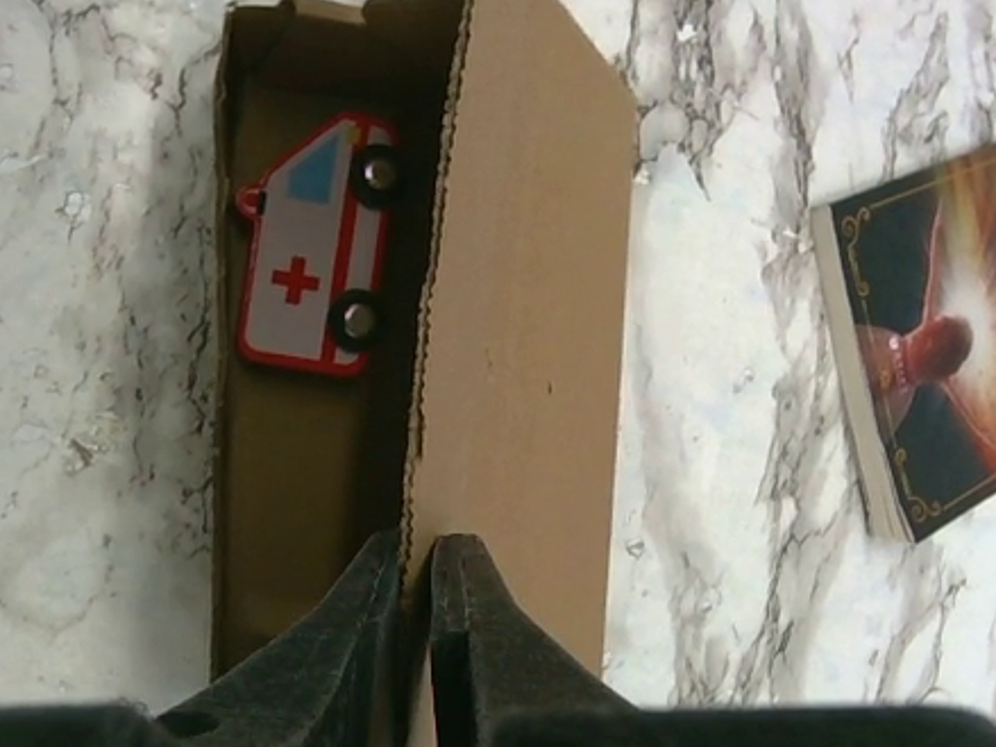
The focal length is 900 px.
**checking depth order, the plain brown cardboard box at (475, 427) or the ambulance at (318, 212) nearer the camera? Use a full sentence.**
Of the plain brown cardboard box at (475, 427) and the ambulance at (318, 212), the one in front from the camera's view is the plain brown cardboard box.

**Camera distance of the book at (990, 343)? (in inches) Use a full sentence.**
The range from the camera to the book at (990, 343) is 15.7 in.

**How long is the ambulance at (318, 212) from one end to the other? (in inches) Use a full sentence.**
A ruler laid along the ambulance at (318, 212) would read about 2.6 in.

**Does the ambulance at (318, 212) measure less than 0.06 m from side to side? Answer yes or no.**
yes

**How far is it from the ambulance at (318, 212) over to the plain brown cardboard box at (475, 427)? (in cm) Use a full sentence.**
The distance separating the ambulance at (318, 212) and the plain brown cardboard box at (475, 427) is roughly 10.7 cm.

